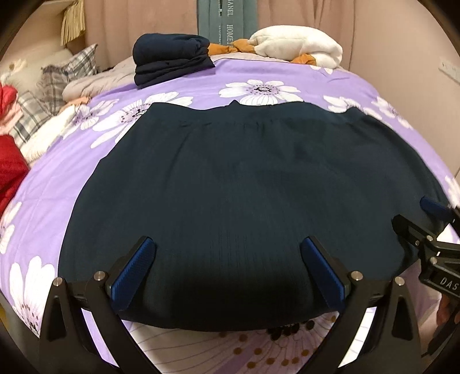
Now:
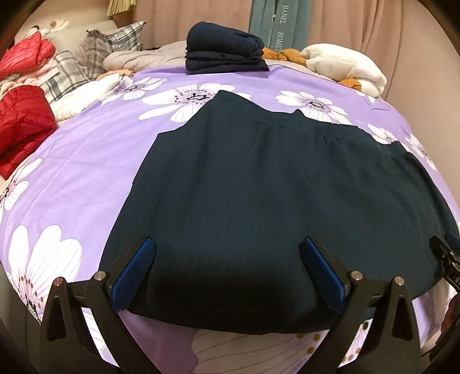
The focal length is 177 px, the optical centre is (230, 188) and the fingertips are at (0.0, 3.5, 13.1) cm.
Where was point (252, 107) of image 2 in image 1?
[181, 111]
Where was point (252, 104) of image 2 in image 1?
[182, 108]
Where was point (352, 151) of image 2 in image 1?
[289, 129]
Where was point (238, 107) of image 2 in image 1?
[164, 116]
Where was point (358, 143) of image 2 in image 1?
[294, 119]
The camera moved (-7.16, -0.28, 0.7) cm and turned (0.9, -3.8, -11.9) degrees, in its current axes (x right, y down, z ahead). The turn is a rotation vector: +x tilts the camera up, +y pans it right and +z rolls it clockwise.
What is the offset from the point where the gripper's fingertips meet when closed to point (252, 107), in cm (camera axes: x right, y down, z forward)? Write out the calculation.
Same point in image 1: (181, 111)
Lens distortion: too large to triangulate
Depth ≈ 25.5 cm
Right of the camera ≈ 3.5 cm
Down from the camera ≈ -12.7 cm
From the fingertips = (right, down, depth) - fingertips = (3.5, -12.7, 25.5) - (0.0, 3.5, 13.1) = (3.5, -16.2, 12.4) cm
Between the fingers? no
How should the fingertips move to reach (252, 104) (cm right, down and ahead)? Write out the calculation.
Same point in image 1: (182, 108)
Lens distortion: too large to triangulate
Depth ≈ 26.0 cm
Right of the camera ≈ 3.6 cm
Down from the camera ≈ -13.5 cm
From the fingertips = (right, down, depth) - fingertips = (3.6, -13.5, 26.0) - (0.0, 3.5, 13.1) = (3.6, -17.0, 12.9) cm
Between the fingers? no
